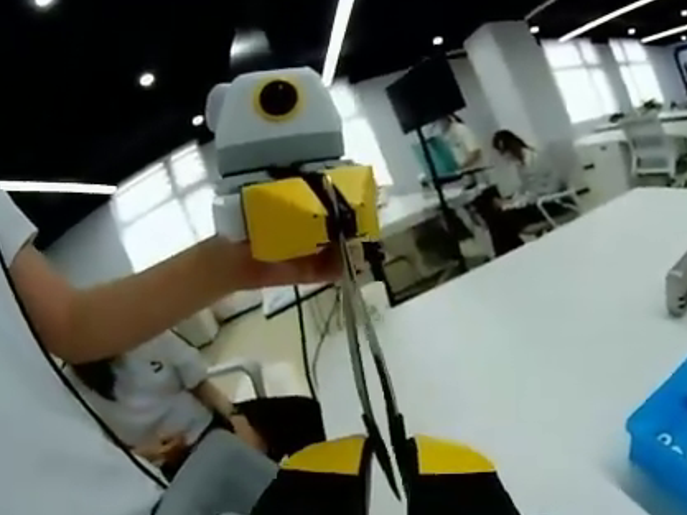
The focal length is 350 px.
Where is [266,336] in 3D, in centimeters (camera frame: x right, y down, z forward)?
(-78.0, 77.6, 335.8)

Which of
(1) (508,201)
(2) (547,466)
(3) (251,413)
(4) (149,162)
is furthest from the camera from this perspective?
(4) (149,162)

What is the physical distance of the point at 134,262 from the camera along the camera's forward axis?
13.746ft

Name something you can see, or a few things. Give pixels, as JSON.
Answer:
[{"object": "tweezers", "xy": [361, 343]}]

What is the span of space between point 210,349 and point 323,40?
3.570 m

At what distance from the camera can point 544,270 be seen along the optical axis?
643mm

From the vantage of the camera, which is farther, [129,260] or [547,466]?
[129,260]

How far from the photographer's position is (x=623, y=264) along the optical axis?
50.4 centimetres

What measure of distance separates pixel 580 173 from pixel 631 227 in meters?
2.918

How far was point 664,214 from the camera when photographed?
587 millimetres

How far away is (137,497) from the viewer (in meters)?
0.196

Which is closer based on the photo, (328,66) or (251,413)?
(251,413)

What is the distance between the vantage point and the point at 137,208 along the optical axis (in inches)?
162.47

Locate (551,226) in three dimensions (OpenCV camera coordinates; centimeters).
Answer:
(132.8, -21.3, 196.2)

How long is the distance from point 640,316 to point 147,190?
4955mm

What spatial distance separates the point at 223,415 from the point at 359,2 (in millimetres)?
3367

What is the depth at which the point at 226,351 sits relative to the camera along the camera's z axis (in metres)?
3.404

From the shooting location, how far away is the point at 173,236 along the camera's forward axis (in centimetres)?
423.6
